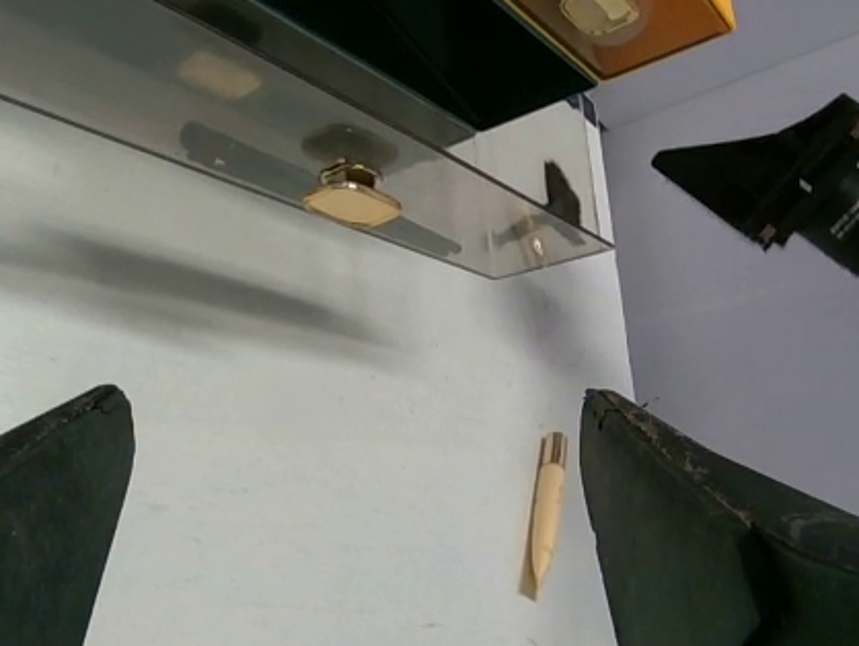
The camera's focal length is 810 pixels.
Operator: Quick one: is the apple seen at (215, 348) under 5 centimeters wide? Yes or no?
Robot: I can't tell, because I don't see any apple.
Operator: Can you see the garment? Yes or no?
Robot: No
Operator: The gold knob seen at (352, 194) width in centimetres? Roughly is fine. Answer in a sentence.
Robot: It measures about 2 centimeters.
